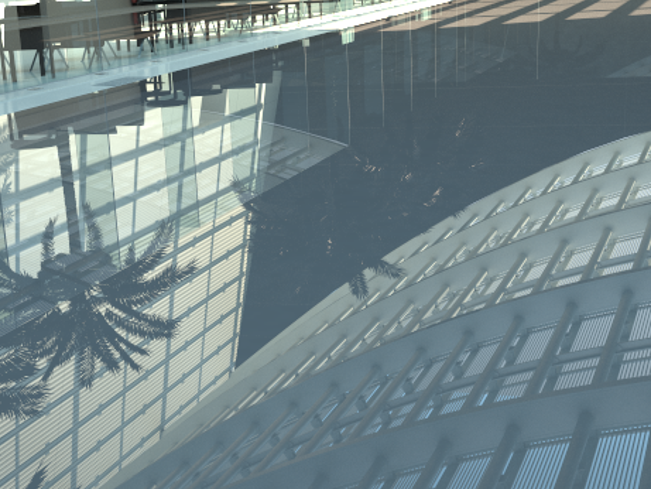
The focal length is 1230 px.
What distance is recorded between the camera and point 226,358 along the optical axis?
4.35 metres

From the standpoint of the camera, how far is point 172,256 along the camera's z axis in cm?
595

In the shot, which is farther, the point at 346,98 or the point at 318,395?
the point at 346,98

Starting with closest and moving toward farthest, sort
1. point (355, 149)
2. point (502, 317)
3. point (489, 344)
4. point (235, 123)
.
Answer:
1. point (489, 344)
2. point (502, 317)
3. point (355, 149)
4. point (235, 123)

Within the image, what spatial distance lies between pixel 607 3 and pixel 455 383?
923 inches

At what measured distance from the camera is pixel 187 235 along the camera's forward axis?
6.41m

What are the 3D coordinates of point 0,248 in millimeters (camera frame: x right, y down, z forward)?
(-1688, 15, 6322)

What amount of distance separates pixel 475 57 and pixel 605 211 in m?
9.57

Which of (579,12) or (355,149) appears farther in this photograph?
(579,12)

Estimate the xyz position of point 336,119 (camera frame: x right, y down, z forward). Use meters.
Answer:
(0.08, -1.05, 10.68)

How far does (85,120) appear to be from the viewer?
38.1 feet

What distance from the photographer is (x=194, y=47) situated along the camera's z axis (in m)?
19.5

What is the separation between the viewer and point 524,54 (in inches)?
622

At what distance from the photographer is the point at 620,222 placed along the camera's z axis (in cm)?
621

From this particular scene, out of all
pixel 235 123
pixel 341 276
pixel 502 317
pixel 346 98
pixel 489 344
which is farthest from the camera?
pixel 346 98

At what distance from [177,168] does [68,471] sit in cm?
530

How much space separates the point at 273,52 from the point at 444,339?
1452 cm

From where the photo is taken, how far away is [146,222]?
22.3 ft

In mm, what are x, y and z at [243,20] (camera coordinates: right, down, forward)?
(-1421, -3783, 21499)

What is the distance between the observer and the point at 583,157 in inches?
320

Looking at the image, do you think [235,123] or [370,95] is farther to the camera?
[370,95]

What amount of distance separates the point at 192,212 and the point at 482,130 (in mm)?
3263

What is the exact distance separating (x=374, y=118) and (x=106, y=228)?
14.3 feet
